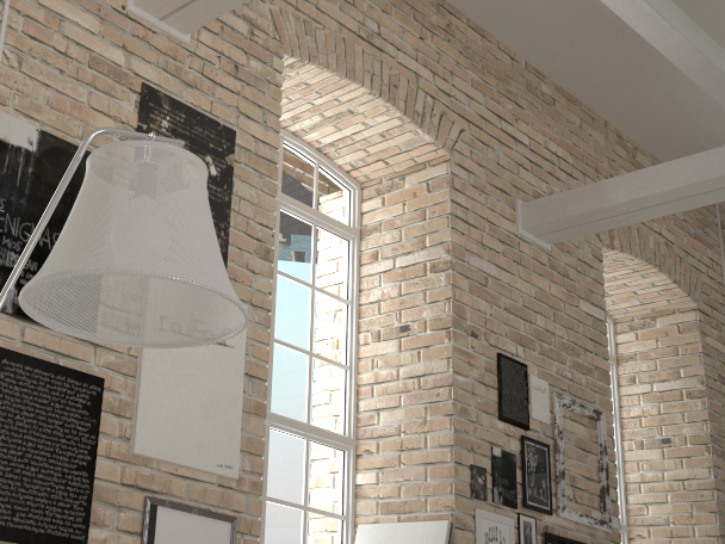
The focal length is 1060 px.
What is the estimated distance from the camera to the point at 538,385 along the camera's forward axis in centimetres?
666

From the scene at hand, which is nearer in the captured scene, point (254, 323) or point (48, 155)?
point (48, 155)

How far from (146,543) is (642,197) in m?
3.70

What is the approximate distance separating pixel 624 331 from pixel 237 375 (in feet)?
16.9

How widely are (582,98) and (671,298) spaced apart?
1.81 metres

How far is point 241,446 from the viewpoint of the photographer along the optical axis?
15.1 ft

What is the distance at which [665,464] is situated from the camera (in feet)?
28.1

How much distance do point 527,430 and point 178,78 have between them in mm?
3003

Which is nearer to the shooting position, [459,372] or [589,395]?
[459,372]

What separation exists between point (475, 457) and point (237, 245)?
1972 mm

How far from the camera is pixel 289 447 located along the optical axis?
5881mm

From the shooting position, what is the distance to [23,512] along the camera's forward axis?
362 cm

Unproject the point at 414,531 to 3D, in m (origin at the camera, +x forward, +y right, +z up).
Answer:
(5.78, 0.26, -1.37)

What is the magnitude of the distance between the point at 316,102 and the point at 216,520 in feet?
8.63

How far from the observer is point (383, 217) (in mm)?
6667

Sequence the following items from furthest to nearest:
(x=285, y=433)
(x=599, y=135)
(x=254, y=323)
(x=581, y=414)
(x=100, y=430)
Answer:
(x=599, y=135), (x=581, y=414), (x=285, y=433), (x=254, y=323), (x=100, y=430)

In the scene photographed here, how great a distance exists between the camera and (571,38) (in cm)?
729

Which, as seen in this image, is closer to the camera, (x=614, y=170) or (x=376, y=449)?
(x=376, y=449)

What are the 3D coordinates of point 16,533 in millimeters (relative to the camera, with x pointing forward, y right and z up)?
(3578, -1199, -925)

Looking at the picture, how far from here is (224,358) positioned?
4.60 meters

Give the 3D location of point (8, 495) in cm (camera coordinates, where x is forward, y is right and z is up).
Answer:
(359, -123, -79)

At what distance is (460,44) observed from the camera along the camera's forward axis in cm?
688

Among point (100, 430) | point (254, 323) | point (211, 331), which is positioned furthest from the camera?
point (254, 323)
